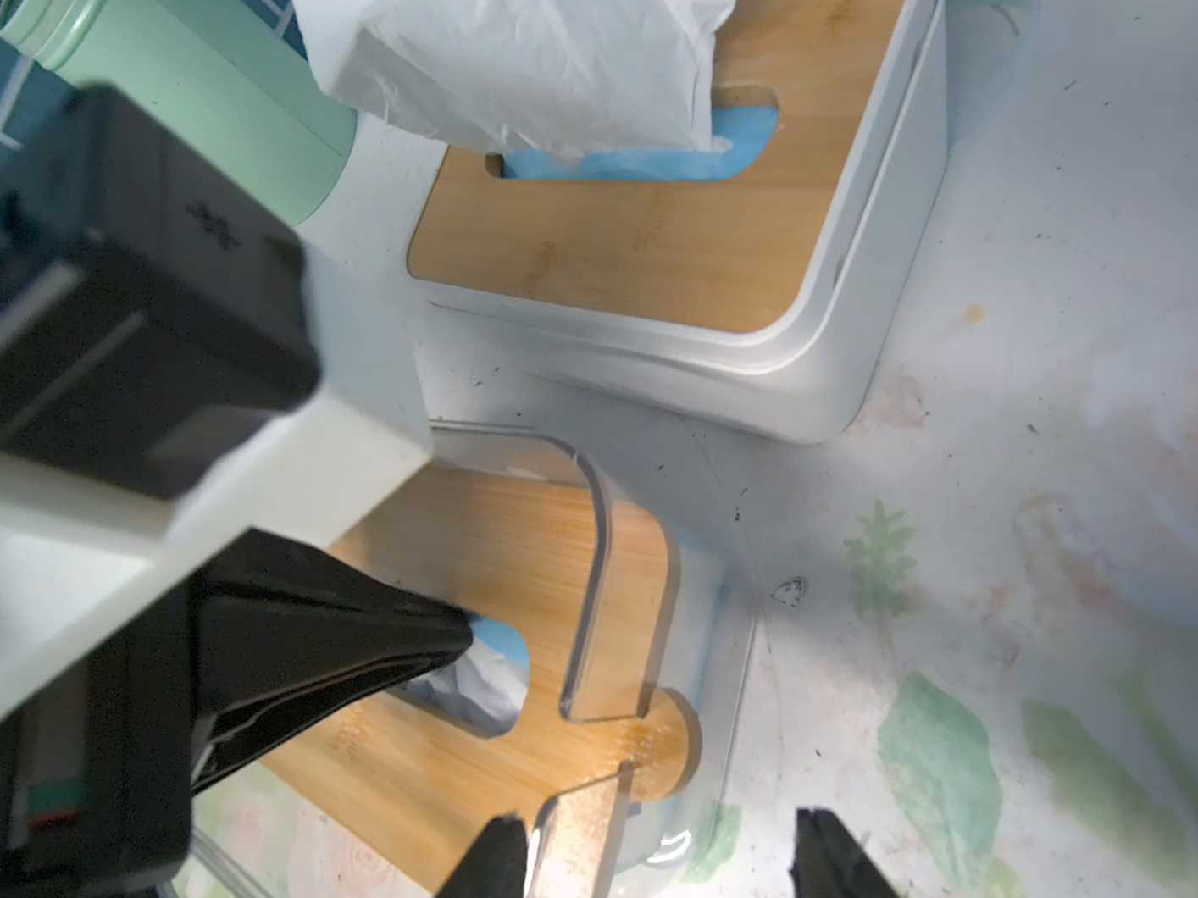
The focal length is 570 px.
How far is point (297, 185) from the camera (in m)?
0.411
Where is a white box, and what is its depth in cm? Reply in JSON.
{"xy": [837, 352], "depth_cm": 16.8}
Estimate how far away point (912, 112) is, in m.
0.161
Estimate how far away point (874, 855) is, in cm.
17.2
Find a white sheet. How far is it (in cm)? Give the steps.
Position in the image: (528, 62)
Opposite edges: (313, 74), (712, 74)
Size in pixels = 712 - 313 = 399 px
Real size ≈ 11.6 cm
Distance = focal length × real size / size in pixels = 570 × 11.6 / 399 = 16.6 cm
